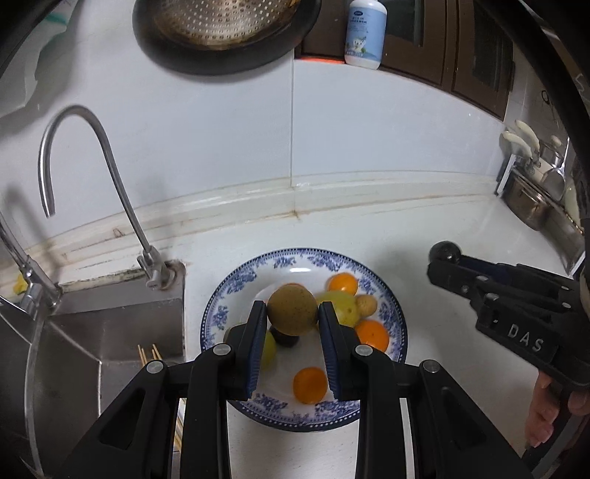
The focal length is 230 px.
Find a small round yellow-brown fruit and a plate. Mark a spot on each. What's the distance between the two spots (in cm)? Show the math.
Small round yellow-brown fruit: pixel (291, 308), depth ≈ 11.4 cm
Plate: pixel (273, 405), depth ≈ 16.5 cm
Difference across the image ≈ 10.8 cm
Depth difference = 16.5 - 11.4 = 5.1 cm
Straight-line distance = √(difference across the image² + depth difference²) = √(10.8² + 5.1²) = 11.9 cm
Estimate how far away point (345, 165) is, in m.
0.356
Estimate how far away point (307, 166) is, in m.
0.340
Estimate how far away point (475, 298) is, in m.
0.097
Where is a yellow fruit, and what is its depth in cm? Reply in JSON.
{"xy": [343, 301], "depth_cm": 20.1}
